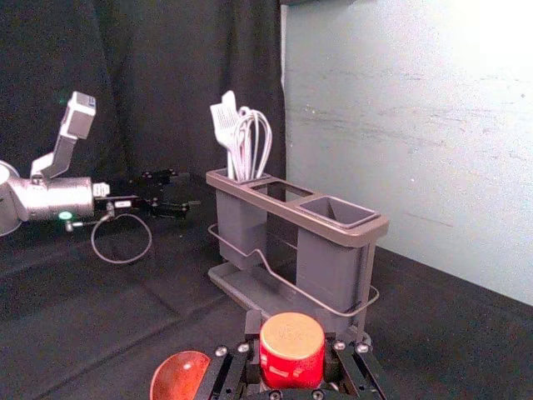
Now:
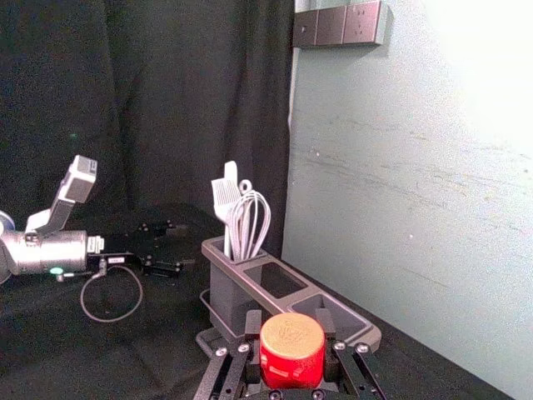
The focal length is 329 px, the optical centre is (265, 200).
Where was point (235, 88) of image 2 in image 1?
[225, 50]
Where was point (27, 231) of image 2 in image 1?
[33, 173]
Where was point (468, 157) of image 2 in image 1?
[464, 91]
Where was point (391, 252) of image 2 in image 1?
[394, 200]
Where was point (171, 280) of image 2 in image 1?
[178, 231]
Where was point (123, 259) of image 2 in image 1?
[130, 203]
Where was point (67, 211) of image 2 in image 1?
[69, 149]
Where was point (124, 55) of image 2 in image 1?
[111, 19]
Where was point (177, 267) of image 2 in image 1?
[184, 207]
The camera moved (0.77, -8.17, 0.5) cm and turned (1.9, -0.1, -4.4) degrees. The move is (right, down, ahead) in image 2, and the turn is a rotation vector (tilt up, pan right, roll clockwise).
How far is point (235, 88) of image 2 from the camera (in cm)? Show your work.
In image 1: (225, 50)
Lens distortion: small
With the camera's turn undone = (225, 50) rotated by (-1.9, 0.1, 4.4) degrees = (237, 60)
Disparity in y = 60 − 88 = -28 px
Pixels from centre = 60 − 200 = -140 px
Depth = (focal length × move down − pixels from centre × move ahead) / disparity = (329 × (-8.17) − (-140) × 0.5) / (-28) = (-2687.93 − (-70)) / (-28) = -2617.93 / (-28) = 93.5 cm
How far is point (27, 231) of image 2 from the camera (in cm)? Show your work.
In image 1: (33, 173)
Lens distortion: small
With the camera's turn undone = (33, 173) rotated by (-1.9, 0.1, 4.4) degrees = (37, 166)
Disparity in y = 166 − 231 = -65 px
Pixels from centre = 166 − 200 = -34 px
Depth = (focal length × move down − pixels from centre × move ahead) / disparity = (329 × (-8.17) − (-34) × 0.5) / (-65) = (-2687.93 − (-17)) / (-65) = -2670.93 / (-65) = 41.1 cm
